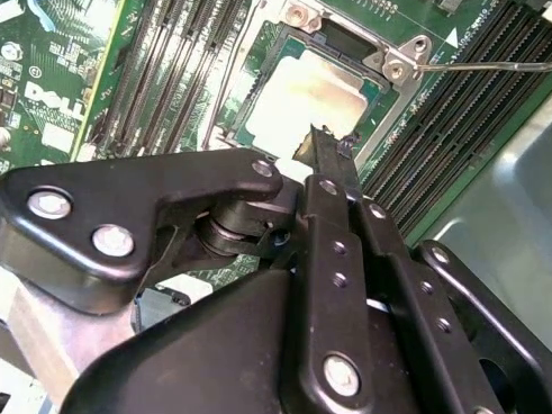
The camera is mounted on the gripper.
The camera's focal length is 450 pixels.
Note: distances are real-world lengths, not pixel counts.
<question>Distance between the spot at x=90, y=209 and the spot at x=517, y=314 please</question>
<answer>15.7 cm.</answer>
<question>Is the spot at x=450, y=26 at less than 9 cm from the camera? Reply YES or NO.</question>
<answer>NO.</answer>
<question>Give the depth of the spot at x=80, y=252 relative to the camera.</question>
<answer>6.5 cm.</answer>
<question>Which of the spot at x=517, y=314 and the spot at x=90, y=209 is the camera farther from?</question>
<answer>The spot at x=517, y=314.</answer>
